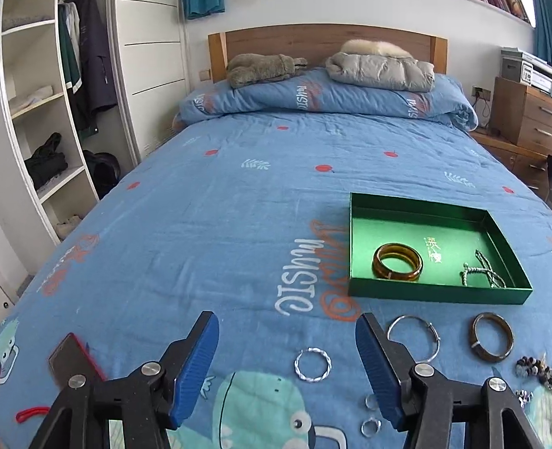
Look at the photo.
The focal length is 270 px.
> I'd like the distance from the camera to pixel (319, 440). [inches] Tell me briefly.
Pixel (319, 440) sits 7.7 in from the camera.
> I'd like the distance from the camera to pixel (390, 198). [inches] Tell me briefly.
Pixel (390, 198) sits 18.5 in from the camera.
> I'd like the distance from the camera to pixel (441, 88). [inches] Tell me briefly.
Pixel (441, 88) sits 42.9 in from the camera.
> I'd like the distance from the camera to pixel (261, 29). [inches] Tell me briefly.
Pixel (261, 29) sits 55.5 in from the camera.
